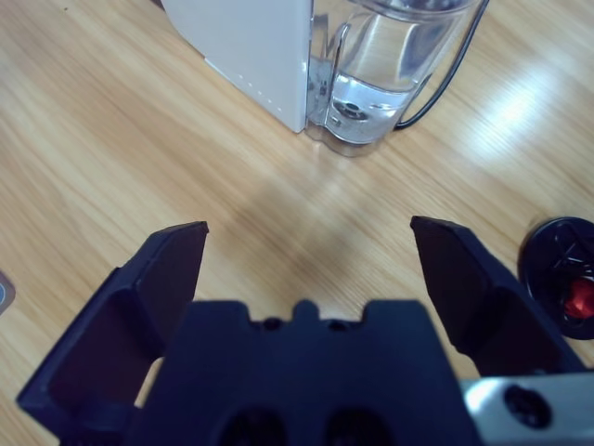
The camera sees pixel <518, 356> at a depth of 0.069 m.
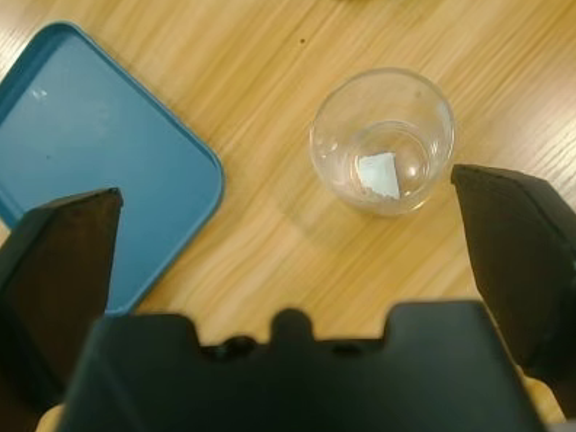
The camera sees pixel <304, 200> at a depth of 0.314 m.
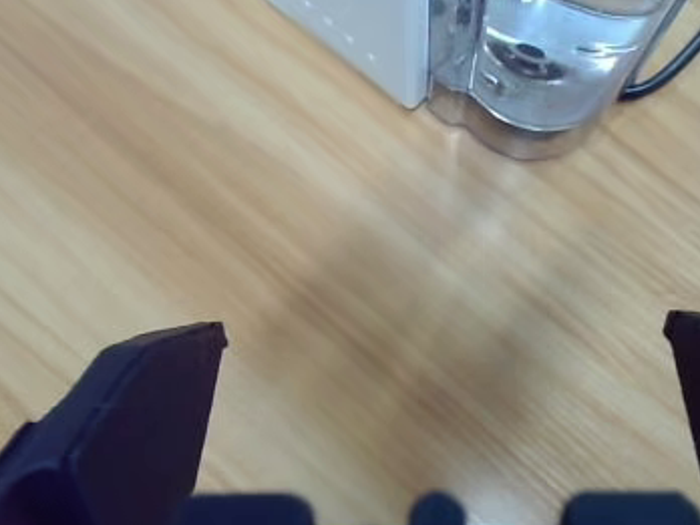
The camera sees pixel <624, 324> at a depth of 0.239 m.
